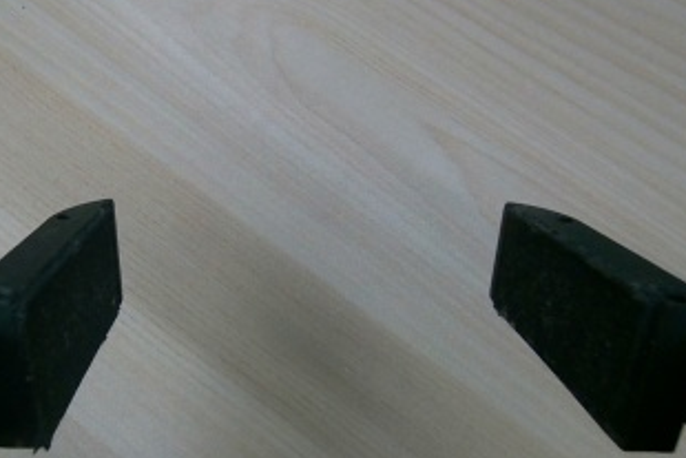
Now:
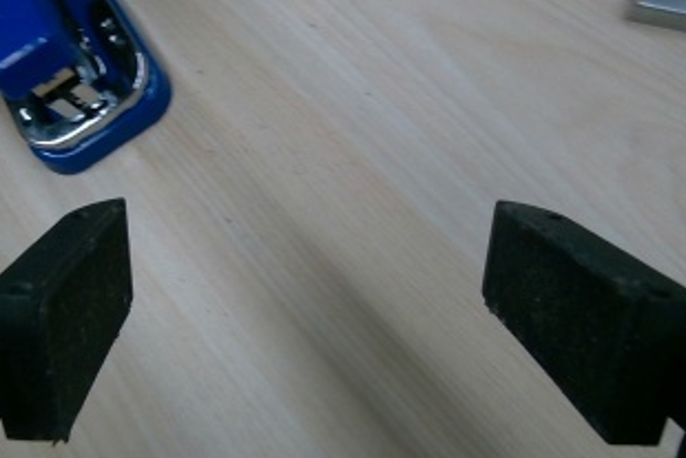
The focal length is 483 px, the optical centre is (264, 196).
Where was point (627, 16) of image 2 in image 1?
out of view
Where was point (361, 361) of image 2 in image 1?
hidden
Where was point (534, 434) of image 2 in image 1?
[182, 261]
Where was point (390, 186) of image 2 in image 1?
[48, 83]
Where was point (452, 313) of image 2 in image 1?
[108, 179]
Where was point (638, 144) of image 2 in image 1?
[246, 22]
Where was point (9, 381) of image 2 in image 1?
on the gripper
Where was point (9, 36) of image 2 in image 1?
moved
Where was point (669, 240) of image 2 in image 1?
[271, 90]
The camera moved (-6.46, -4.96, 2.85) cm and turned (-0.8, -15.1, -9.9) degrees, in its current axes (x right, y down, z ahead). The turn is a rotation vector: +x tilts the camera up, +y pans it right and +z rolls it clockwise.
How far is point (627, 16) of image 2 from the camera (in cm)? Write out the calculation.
Same point in image 1: out of view, so can't triangulate
Depth: about 16.0 cm
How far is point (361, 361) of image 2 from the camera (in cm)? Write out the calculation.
Same point in image 1: hidden, so can't triangulate
Depth: about 14.8 cm
